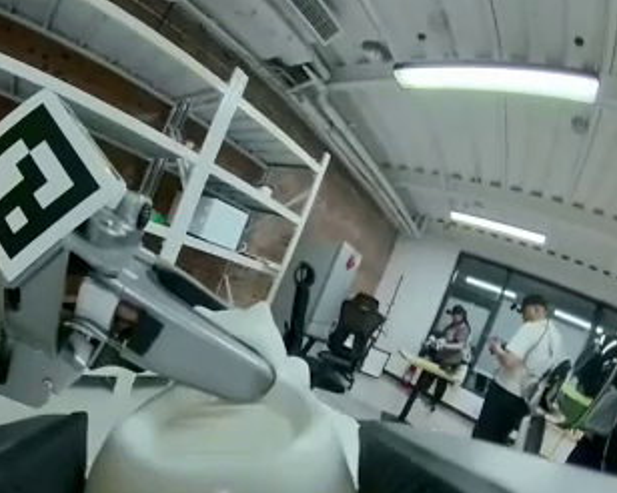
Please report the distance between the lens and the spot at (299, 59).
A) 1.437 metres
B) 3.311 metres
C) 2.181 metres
C)
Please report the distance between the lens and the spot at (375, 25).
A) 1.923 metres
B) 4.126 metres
A)
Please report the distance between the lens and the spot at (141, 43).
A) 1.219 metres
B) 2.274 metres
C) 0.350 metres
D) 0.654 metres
A)
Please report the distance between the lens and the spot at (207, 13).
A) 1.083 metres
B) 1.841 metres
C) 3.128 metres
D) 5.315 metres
B)
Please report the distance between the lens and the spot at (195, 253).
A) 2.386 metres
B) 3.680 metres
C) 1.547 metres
A)
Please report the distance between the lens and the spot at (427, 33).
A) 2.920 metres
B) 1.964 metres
B)
